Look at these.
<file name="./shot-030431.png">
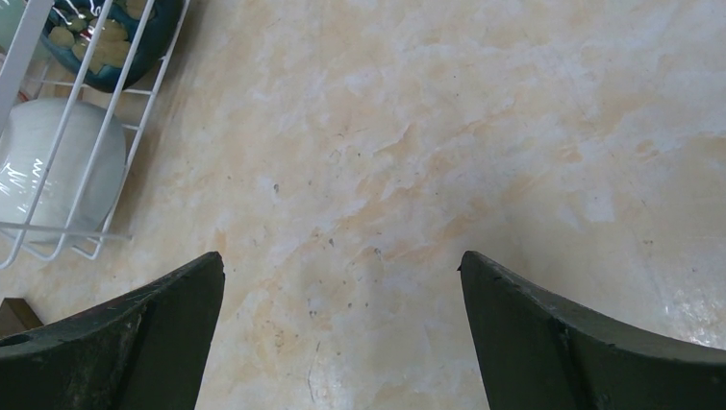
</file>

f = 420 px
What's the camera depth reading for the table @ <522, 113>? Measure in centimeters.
20.4 centimetres
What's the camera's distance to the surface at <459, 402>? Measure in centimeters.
18.7 centimetres
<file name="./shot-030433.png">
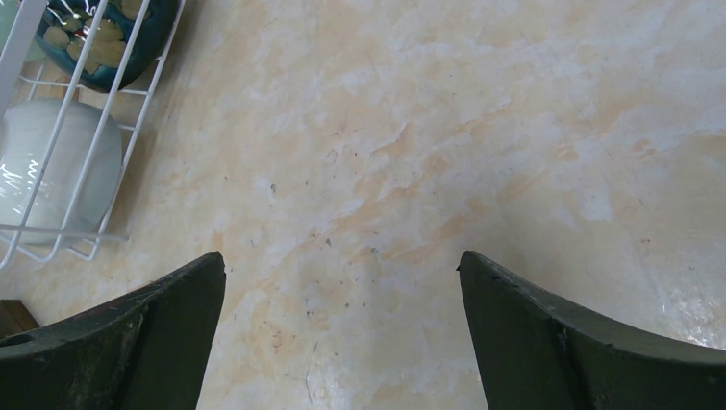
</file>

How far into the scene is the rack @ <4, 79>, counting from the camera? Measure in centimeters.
22.1 centimetres
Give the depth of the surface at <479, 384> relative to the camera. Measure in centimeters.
18.4 centimetres
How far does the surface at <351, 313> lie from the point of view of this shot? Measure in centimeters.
22.0 centimetres
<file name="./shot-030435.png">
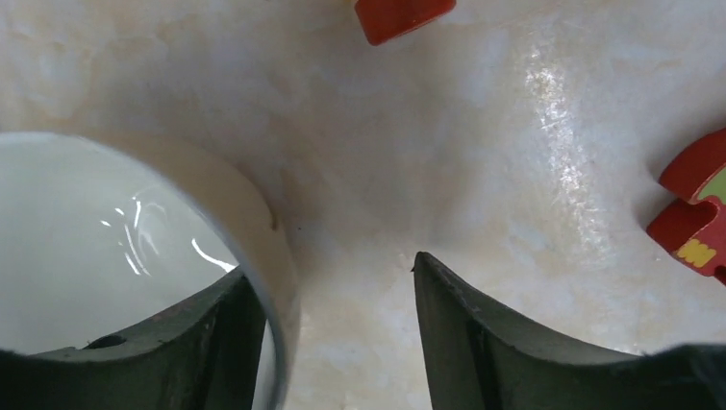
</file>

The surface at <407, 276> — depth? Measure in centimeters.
16.7 centimetres
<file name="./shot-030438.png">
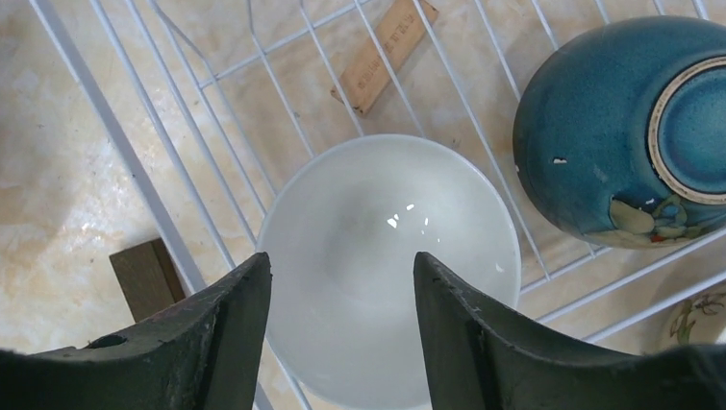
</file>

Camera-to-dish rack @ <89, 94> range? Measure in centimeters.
15.0 centimetres
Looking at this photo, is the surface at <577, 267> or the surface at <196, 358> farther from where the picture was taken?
the surface at <577, 267>
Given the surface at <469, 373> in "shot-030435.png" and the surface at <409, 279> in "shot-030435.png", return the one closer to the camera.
the surface at <469, 373> in "shot-030435.png"
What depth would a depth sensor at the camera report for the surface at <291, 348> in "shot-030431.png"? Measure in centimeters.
23.3 centimetres
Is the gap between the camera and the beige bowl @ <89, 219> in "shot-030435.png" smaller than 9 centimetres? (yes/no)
no
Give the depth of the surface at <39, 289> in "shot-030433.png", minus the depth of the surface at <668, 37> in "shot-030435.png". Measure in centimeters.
24.0 centimetres
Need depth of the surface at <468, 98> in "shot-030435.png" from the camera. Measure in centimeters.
13.8 centimetres
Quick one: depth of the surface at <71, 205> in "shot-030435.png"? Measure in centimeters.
14.1 centimetres
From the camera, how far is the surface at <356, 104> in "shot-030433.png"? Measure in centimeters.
25.0 centimetres
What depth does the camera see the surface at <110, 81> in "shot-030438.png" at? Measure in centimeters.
25.5 centimetres
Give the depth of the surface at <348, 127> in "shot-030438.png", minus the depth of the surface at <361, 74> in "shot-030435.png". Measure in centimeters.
11.9 centimetres
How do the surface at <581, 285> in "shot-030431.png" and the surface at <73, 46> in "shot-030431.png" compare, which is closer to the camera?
the surface at <581, 285> in "shot-030431.png"
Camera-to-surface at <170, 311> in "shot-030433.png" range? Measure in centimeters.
10.1 centimetres
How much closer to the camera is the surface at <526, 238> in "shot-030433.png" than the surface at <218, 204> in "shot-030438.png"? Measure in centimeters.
7.3 centimetres
